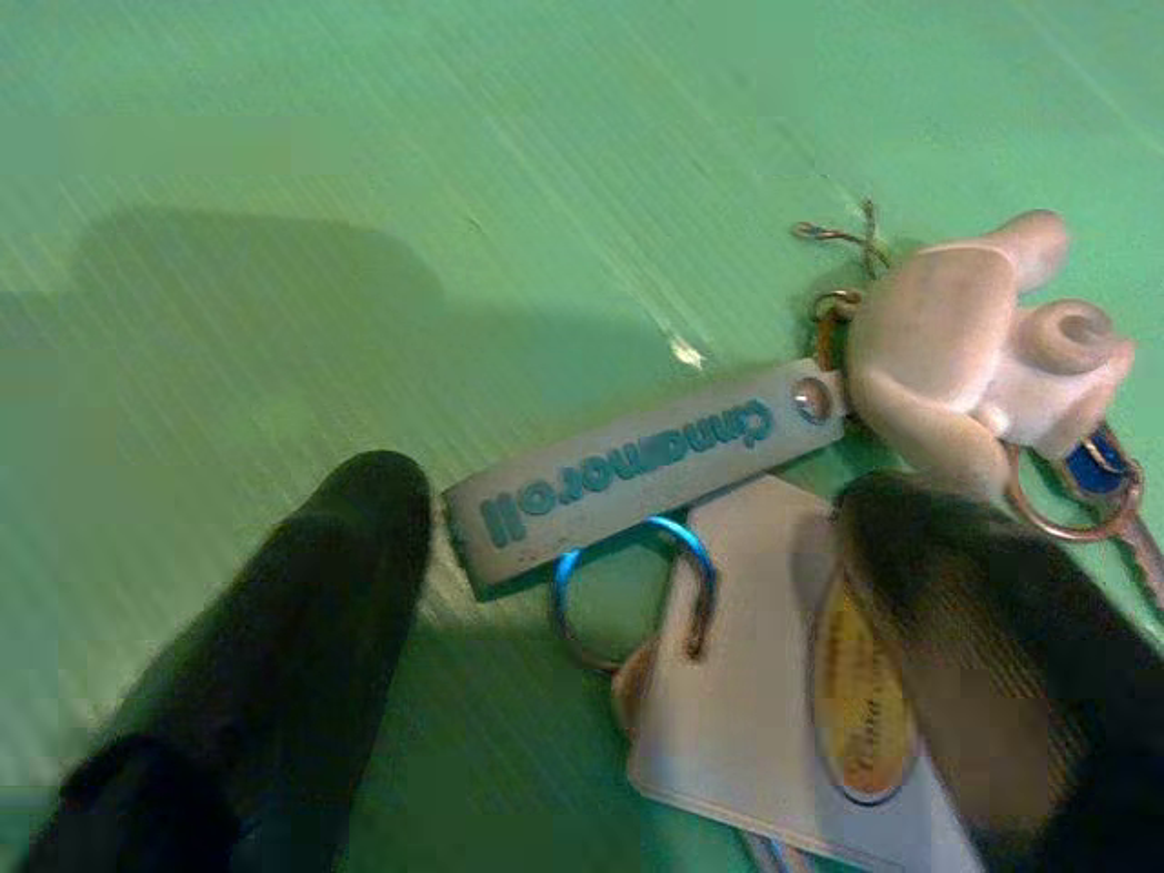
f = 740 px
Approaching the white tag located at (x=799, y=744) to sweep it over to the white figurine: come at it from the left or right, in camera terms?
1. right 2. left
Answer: 2.
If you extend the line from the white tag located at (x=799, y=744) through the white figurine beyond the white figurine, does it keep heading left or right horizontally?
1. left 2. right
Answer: 2.
